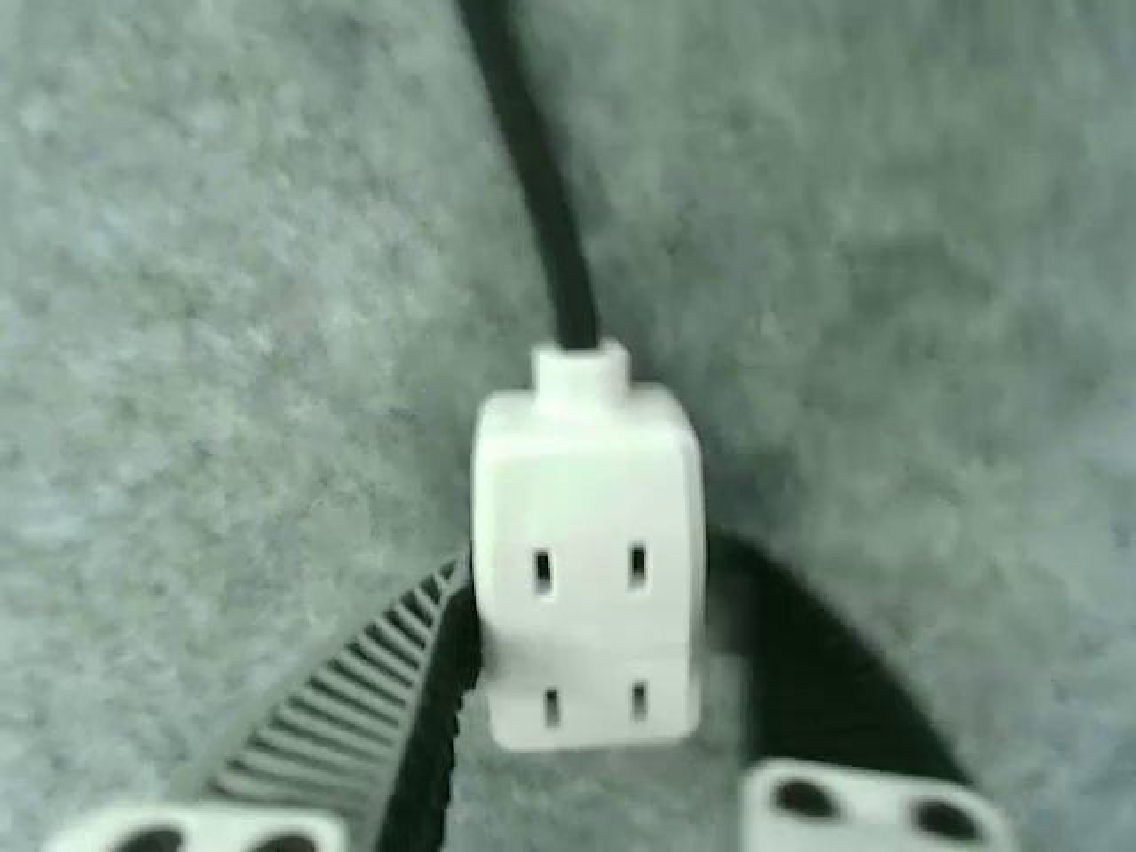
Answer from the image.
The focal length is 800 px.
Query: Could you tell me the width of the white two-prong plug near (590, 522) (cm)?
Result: approximately 2.8 centimeters
